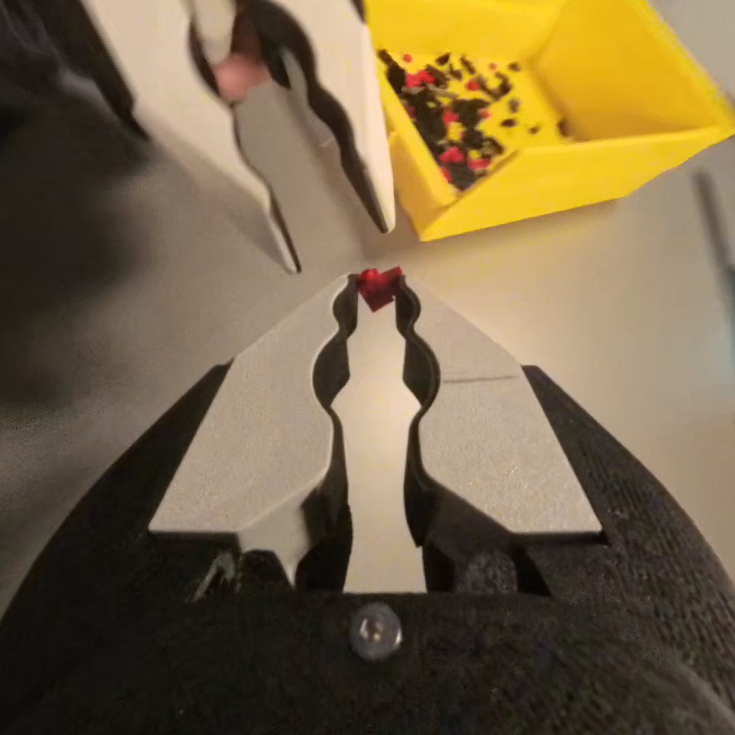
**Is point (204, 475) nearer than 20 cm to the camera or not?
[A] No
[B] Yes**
[B] Yes

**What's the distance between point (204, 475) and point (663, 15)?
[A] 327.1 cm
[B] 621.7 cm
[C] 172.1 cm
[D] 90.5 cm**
[A] 327.1 cm

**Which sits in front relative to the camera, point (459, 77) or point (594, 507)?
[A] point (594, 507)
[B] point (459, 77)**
[A] point (594, 507)

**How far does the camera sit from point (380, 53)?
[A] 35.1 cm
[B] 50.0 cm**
[A] 35.1 cm

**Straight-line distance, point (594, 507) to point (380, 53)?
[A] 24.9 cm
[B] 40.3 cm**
[B] 40.3 cm

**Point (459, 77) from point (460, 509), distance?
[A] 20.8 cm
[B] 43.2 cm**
[B] 43.2 cm

